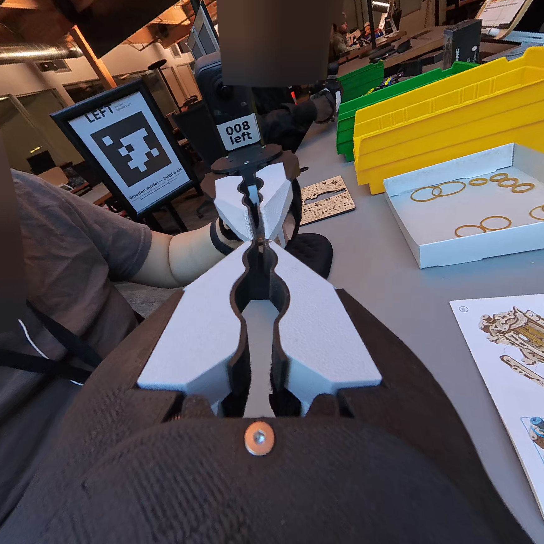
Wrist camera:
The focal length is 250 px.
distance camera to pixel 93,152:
64 cm.
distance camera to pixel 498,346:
21 cm.
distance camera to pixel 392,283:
29 cm.
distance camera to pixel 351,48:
348 cm.
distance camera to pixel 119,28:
414 cm.
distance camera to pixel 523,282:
24 cm.
